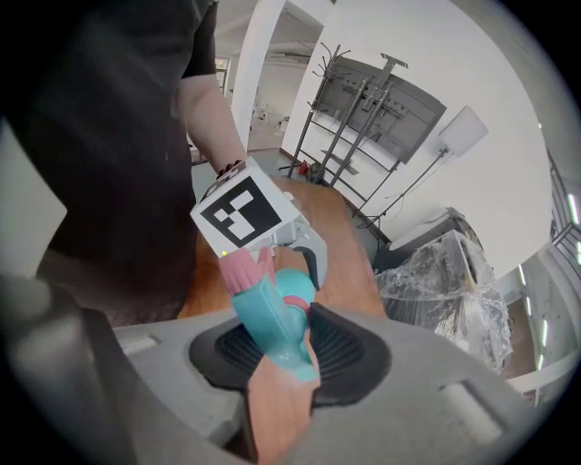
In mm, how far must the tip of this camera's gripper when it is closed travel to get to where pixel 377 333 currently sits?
73

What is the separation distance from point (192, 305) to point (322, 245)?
308 mm

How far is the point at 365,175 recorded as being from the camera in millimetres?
1404

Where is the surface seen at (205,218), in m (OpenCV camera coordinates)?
(-0.067, -0.011, 0.098)

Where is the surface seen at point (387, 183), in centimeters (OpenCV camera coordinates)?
(104.8, -53.3, 128.0)

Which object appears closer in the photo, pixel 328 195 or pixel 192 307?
pixel 192 307

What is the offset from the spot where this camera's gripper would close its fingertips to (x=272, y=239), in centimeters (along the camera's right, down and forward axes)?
(-1.2, -4.6, 3.5)

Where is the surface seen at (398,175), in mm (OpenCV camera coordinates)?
(1114, -589, 1150)

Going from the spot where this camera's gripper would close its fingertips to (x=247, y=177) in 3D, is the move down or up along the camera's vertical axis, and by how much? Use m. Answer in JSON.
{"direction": "up", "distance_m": 0.093}

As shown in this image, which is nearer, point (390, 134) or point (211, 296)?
point (211, 296)

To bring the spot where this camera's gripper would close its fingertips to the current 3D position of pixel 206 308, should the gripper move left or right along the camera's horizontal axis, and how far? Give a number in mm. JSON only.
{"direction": "left", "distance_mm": 181}

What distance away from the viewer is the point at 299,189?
609 mm

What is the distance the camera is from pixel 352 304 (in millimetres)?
362

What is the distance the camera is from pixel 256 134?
8.134ft

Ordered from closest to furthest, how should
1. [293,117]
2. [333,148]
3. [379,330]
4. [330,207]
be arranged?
[379,330], [330,207], [333,148], [293,117]

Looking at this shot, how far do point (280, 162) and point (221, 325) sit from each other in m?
2.463

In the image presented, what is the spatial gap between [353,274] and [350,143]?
4.872ft

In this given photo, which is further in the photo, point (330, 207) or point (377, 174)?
point (377, 174)

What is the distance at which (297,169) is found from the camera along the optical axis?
205.1 cm

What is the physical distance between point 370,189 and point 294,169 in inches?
45.53

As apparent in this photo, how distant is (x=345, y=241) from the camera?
50.3 centimetres

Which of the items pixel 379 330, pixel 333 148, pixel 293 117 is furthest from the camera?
pixel 293 117

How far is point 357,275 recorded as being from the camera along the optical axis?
0.427 meters

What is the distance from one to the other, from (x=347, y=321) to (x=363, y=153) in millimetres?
1705

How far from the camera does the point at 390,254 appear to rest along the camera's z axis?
1280 millimetres

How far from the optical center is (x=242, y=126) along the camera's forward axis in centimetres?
155.0

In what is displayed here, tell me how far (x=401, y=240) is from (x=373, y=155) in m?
0.976
